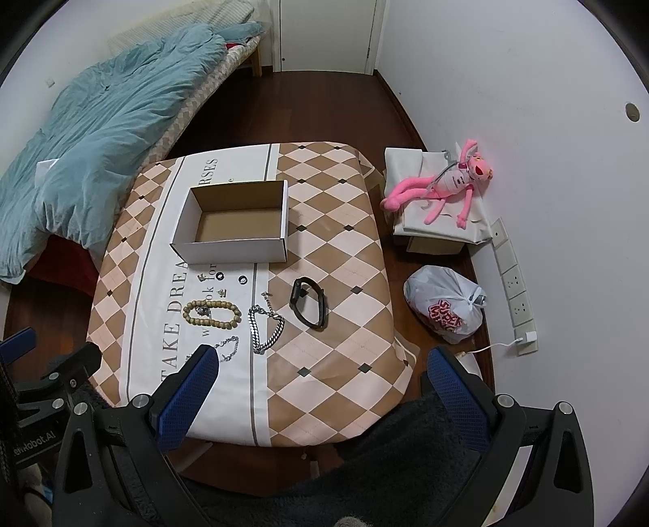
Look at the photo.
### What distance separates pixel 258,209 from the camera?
~17.6 inches

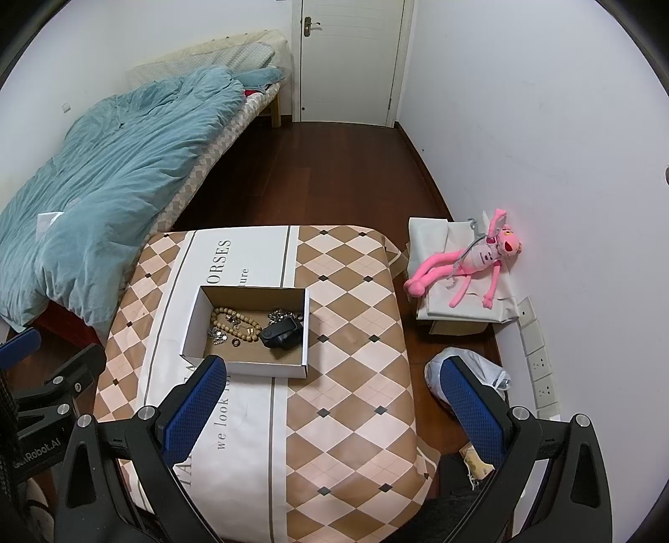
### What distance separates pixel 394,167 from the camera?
~63.3 inches

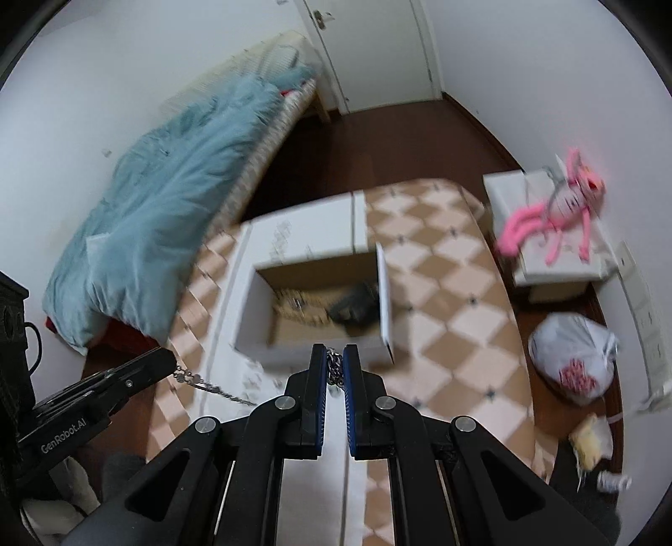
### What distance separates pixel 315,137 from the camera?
~71.2 inches

